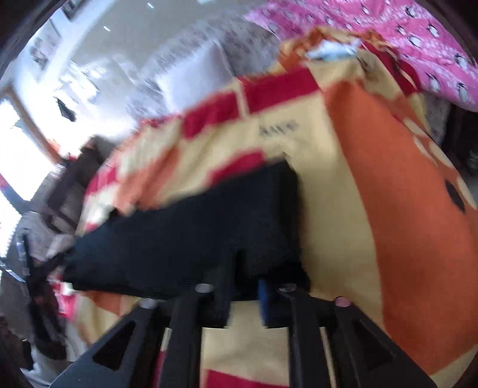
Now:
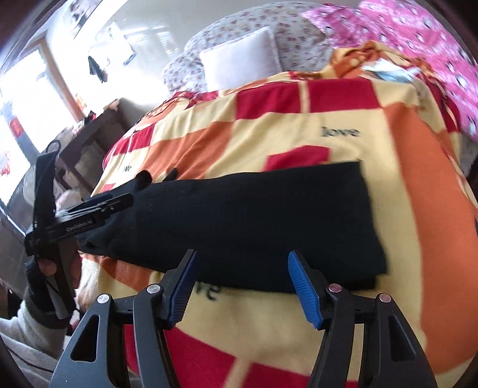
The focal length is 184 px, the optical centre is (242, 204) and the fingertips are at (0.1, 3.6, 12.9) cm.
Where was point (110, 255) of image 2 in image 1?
[96, 289]
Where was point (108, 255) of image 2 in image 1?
[95, 288]
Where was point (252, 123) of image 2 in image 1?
[198, 141]
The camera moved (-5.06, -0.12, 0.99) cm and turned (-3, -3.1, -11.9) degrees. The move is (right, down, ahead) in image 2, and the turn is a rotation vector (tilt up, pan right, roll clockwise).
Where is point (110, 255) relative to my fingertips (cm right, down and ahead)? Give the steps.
Match in image 1: (96, 289)
Lens distortion: too large to triangulate
Depth ≈ 20.9 cm
Right of the camera ≈ -19.2 cm
Down from the camera ≈ 7.4 cm
Offset = (right, down, depth) - fingertips = (-19.2, 7.4, 20.9) - (0.1, 3.6, 12.9) = (-19.3, 3.8, 8.0) cm
Between the fingers? no
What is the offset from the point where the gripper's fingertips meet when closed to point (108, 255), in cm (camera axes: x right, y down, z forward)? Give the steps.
Match in image 1: (95, 288)
Lens distortion: too large to triangulate
Depth ≈ 21.1 cm
Right of the camera ≈ -19.7 cm
Down from the camera ≈ 7.5 cm
Offset = (right, down, depth) - fingertips = (-19.7, 7.5, 21.1) - (0.1, 3.6, 12.9) = (-19.8, 3.9, 8.2) cm
Between the fingers? no
